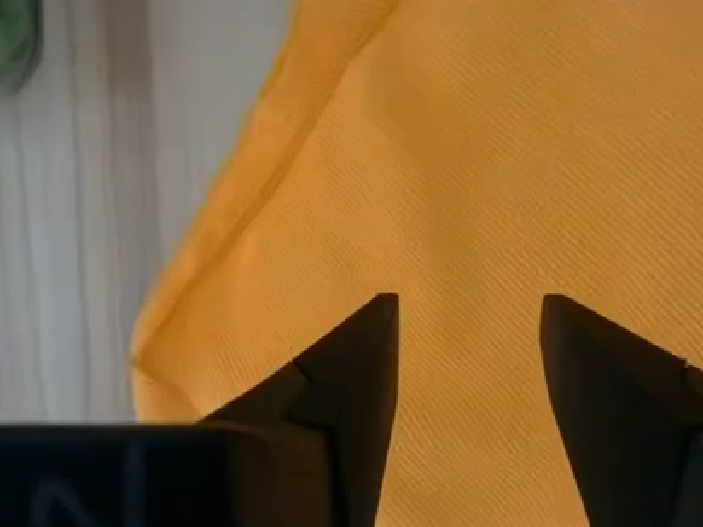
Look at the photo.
the orange towel seen at [598, 140] offset above or below gripper aim (wrist camera) ... up by 2.3 centimeters
sideways alignment to the orange towel seen at [598, 140] ... right by 4.1 centimeters
